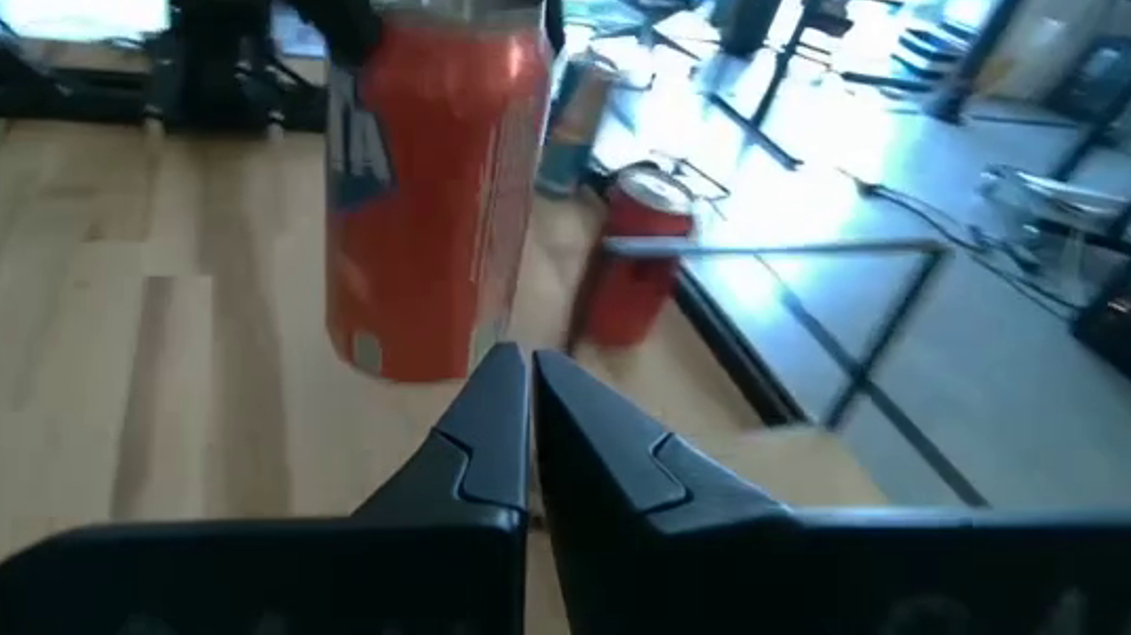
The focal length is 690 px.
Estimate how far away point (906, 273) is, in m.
2.510
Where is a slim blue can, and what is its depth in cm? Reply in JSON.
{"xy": [589, 74], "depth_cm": 60.1}
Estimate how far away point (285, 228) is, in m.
0.549
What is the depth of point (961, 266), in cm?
262.0
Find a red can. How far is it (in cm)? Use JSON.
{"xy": [439, 106], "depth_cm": 17.3}
